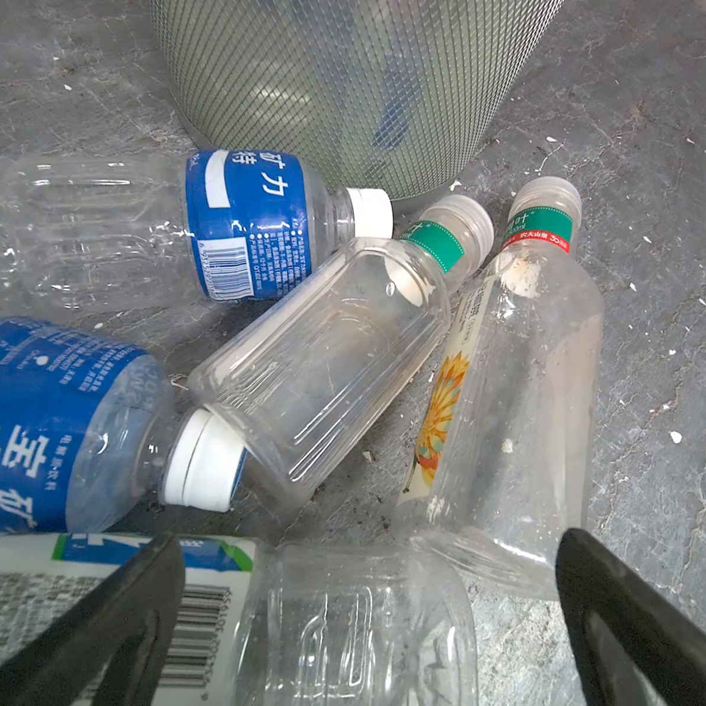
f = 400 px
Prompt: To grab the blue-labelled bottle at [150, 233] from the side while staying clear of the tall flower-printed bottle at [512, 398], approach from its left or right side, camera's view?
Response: Left.

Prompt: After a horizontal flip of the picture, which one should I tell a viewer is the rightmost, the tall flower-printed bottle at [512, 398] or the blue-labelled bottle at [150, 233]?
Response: The blue-labelled bottle.

